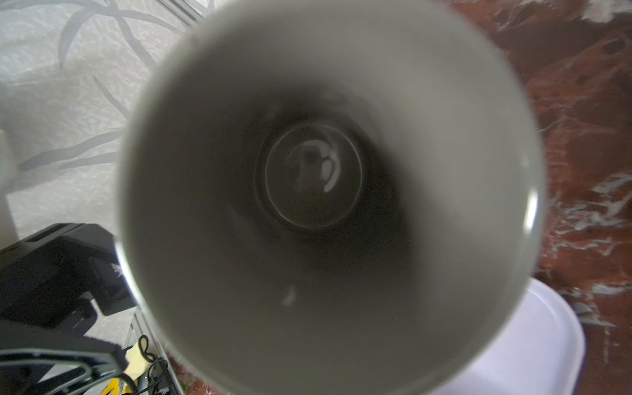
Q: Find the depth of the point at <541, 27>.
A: About 198 mm from the camera.
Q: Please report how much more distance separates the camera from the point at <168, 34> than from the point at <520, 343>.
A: The gap is 395 mm.
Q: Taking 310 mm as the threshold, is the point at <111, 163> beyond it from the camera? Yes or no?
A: yes
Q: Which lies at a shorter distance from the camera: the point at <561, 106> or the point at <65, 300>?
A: That's the point at <65, 300>.
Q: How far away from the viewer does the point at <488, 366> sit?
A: It's roughly 174 mm from the lens.
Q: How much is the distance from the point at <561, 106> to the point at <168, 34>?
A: They're about 749 mm apart.
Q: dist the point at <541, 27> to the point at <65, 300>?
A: Somewhere around 429 mm.
